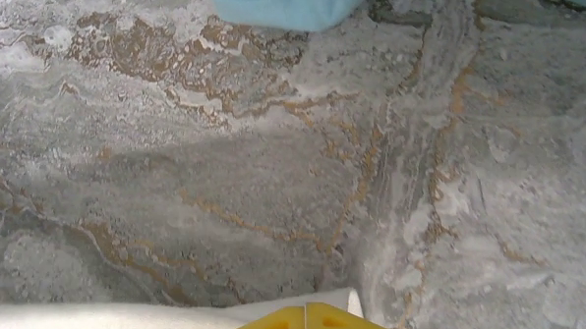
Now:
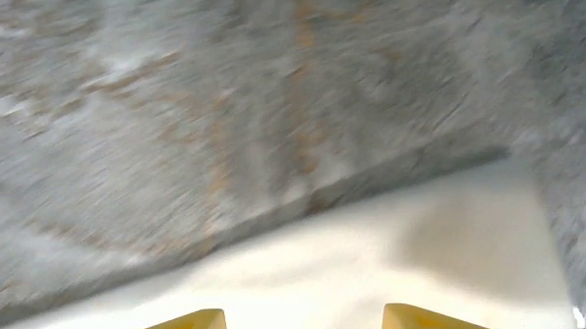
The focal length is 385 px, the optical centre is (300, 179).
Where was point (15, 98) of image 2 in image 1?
[208, 96]
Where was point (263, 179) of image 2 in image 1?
[396, 199]
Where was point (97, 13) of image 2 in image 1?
[301, 53]
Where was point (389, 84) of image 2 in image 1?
[512, 152]
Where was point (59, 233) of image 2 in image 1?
[202, 207]
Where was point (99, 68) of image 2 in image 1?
[288, 90]
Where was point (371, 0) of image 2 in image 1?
[511, 93]
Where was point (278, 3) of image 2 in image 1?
[443, 79]
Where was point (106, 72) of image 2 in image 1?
[293, 94]
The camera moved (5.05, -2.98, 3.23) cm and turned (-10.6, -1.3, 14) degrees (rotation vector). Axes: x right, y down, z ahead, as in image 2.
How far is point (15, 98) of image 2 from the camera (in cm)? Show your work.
Same point in image 1: (208, 96)
Lens distortion: small
Corrected for the turn = (208, 96) rotated by (10.6, 1.3, -14) degrees = (185, 45)
Shift in x = 185 - 15 = 170 px
Pixels from centre = 185 - 300 = -115 px
Depth = (focal length · move right - pixels from centre · move ahead) / shift = (385 · 5.05 - (-115) · 3.23) / 170 = (1944.25 - (-371.45)) / 170 = 2315.7 / 170 = 13.6 cm
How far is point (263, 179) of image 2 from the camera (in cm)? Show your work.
Same point in image 1: (396, 199)
Lens distortion: small
Corrected for the turn = (396, 199) rotated by (10.6, 1.3, -14) degrees = (400, 103)
Shift in x = 400 - 263 = 137 px
Pixels from centre = 400 - 300 = 100 px
Depth = (focal length · move right - pixels from centre · move ahead) / shift = (385 · 5.05 - 100 · 3.23) / 137 = (1944.25 - 323) / 137 = 1621.25 / 137 = 11.8 cm
